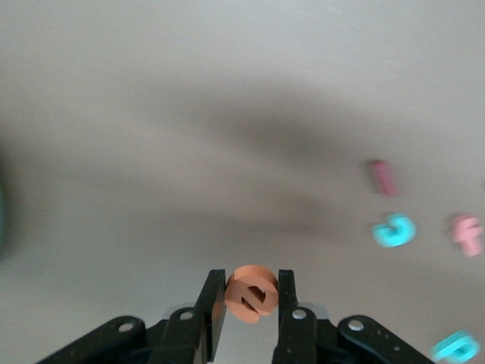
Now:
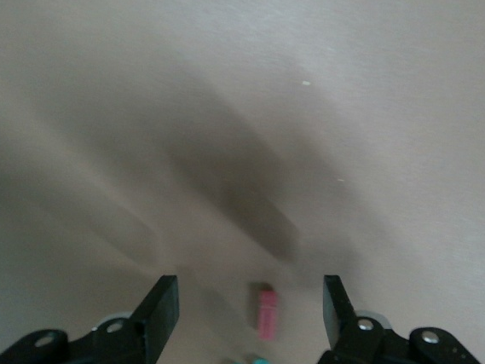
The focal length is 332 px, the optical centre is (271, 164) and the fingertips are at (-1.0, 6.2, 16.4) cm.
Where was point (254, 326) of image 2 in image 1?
[381, 190]
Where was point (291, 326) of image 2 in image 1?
[408, 180]
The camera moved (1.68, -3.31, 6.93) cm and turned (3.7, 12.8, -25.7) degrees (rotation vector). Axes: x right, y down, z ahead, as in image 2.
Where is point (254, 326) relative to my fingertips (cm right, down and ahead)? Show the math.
Match in image 1: (381, 190)
Lens distortion: small
With the camera's turn undone = (381, 190) rotated by (-3.7, -12.8, 25.7) degrees = (280, 237)
Disparity in y = 237 − 326 = -89 px
Pixels from centre = 237 − 164 = 73 px
Depth = (focal length × move down − pixels from centre × move ahead) ÷ disparity = (332 × (-3.31) − 73 × 6.93) ÷ (-89) = (-1098.92 − 505.89) ÷ (-89) = -1604.81 ÷ (-89) = 18.0 cm
Right of the camera = (x − centre x) × depth ÷ focal length = (254 − 271) × 18.0 ÷ 332 = -0.9 cm
Down from the camera = (y − centre y) × depth ÷ focal length = (326 − 164) × 18.0 ÷ 332 = 8.8 cm
Offset = (right, down, depth) − fingertips = (-0.9, 8.8, 18.0) − (-1.0, 6.2, 16.4) = (0.1, 2.6, 1.6) cm
If I closed now, would that point be between the fingertips? no
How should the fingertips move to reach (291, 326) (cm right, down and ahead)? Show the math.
Match in image 1: (408, 180)
Lens distortion: small
With the camera's turn undone = (408, 180) rotated by (-3.7, -12.8, 25.7) degrees = (307, 239)
Disparity in y = 239 − 326 = -87 px
Pixels from centre = 239 − 164 = 75 px
Depth = (focal length × move down − pixels from centre × move ahead) ÷ disparity = (332 × (-3.31) − 75 × 6.93) ÷ (-87) = (-1098.92 − 519.75) ÷ (-87) = -1618.67 ÷ (-87) = 18.6 cm
Right of the camera = (x − centre x) × depth ÷ focal length = (291 − 271) × 18.6 ÷ 332 = 1.1 cm
Down from the camera = (y − centre y) × depth ÷ focal length = (326 − 164) × 18.6 ÷ 332 = 9.1 cm
Offset = (right, down, depth) − fingertips = (1.1, 9.1, 18.6) − (-1.0, 6.2, 16.4) = (2.1, 2.9, 2.2) cm
If I closed now, would that point be between the fingertips? no
